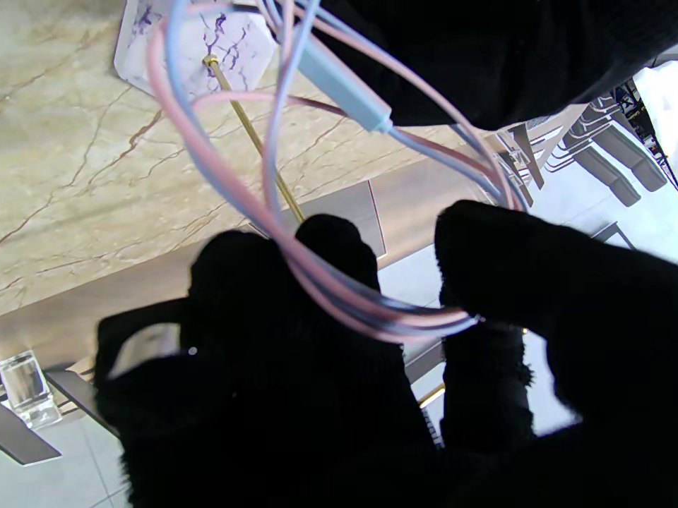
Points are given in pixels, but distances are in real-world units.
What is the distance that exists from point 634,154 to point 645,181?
8.4 cm

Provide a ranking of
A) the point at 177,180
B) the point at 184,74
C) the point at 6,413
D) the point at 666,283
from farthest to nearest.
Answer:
the point at 6,413
the point at 177,180
the point at 184,74
the point at 666,283

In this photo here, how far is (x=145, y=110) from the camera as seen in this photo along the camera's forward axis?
280mm

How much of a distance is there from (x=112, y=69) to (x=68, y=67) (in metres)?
0.022

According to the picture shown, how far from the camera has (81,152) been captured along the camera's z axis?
28.7cm

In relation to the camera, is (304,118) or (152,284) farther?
(152,284)

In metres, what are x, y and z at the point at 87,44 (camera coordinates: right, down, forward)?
(-0.134, -0.113, 0.220)

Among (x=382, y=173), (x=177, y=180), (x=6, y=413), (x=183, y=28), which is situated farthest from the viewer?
(x=382, y=173)

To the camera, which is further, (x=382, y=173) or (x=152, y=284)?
(x=382, y=173)

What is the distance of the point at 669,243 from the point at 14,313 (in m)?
1.346

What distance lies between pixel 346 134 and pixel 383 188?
0.227m

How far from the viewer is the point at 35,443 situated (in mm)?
428

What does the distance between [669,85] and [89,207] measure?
5063mm

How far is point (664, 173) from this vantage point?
1.003 m

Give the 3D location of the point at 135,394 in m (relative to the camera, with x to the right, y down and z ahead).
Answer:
(-0.032, 0.022, 0.065)

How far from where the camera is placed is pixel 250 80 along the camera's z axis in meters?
0.279

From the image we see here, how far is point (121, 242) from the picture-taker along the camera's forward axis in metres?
0.419

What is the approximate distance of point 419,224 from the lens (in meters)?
0.672

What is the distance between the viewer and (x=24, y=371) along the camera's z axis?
1.483ft

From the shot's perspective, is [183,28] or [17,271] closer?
[183,28]

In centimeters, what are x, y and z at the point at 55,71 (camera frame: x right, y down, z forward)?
(-15.4, -10.0, 22.6)

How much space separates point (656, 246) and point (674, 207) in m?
0.154

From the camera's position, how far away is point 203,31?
0.745 ft
